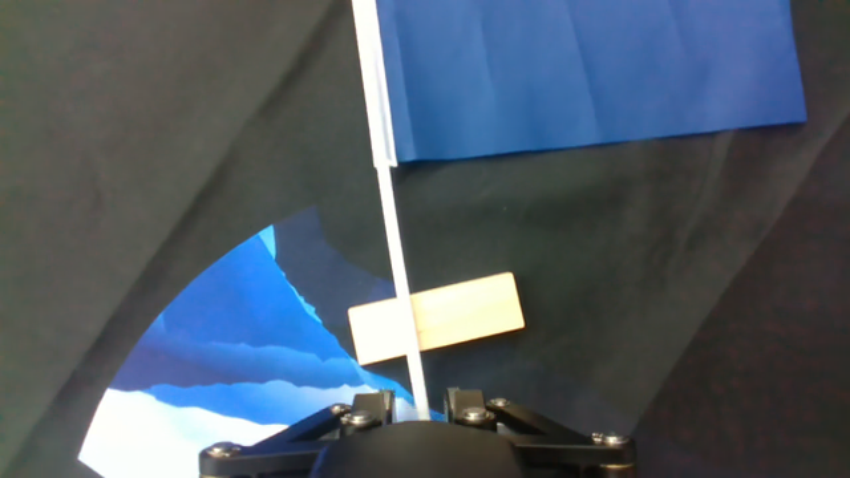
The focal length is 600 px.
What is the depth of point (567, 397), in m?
0.273
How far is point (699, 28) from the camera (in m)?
0.284
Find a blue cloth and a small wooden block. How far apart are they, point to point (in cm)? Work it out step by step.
Blue cloth: at (523, 75), depth ≈ 28.0 cm
Small wooden block: at (468, 311), depth ≈ 26.3 cm
Gap in the image plane ≈ 11.1 cm
Depth gap = 28.0 - 26.3 = 1.7 cm
Total distance = √(gap in the image plane² + depth gap²) = √(11.1² + 1.7²) = 11.2 cm
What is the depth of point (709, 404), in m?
0.275
